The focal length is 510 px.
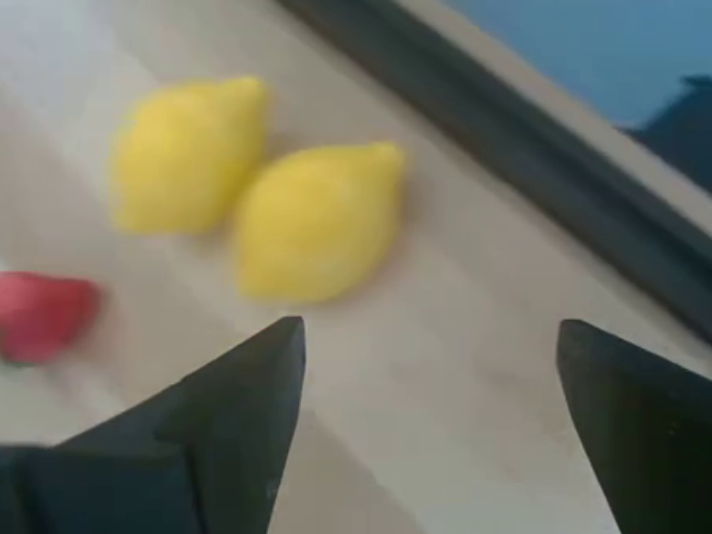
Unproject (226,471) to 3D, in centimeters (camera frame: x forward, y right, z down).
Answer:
(7.0, -1.7, 2.7)

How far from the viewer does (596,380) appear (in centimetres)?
8.7

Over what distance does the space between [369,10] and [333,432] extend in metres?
0.142

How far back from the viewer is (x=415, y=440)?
0.531 ft

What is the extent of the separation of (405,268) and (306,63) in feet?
0.283

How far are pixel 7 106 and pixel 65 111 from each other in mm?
28

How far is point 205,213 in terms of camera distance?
0.559 ft

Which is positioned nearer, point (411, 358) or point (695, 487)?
point (695, 487)

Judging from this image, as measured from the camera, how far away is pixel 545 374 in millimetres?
155

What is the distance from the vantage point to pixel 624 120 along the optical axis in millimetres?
166

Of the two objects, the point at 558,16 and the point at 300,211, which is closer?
the point at 300,211

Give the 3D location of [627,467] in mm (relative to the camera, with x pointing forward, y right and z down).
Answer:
(78, 43, 32)

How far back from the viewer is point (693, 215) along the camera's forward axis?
0.139 m

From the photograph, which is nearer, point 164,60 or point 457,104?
point 457,104

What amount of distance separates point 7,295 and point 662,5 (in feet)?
0.804

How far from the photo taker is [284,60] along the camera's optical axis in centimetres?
19.3

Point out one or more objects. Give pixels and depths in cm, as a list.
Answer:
- red strawberry (21, 315): 17.6 cm

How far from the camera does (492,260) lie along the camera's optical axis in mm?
165
